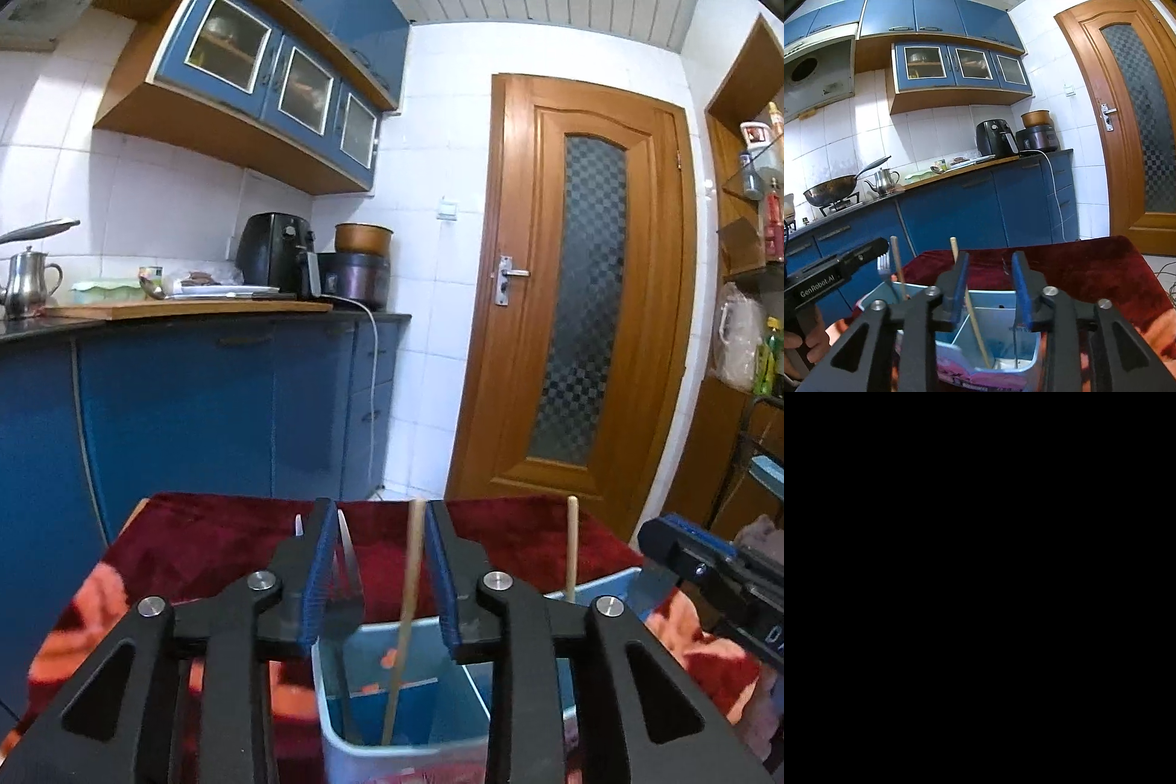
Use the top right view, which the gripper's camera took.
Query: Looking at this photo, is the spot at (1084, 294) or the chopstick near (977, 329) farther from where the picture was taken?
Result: spot at (1084, 294)
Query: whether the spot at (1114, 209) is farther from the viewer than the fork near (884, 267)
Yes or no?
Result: Yes
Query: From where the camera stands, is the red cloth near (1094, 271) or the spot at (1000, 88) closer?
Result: red cloth near (1094, 271)
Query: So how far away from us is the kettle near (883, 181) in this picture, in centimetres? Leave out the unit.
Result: 99.4
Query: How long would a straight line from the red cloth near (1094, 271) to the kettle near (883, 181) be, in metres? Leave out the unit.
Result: 1.091
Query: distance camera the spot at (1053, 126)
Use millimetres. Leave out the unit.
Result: 1267
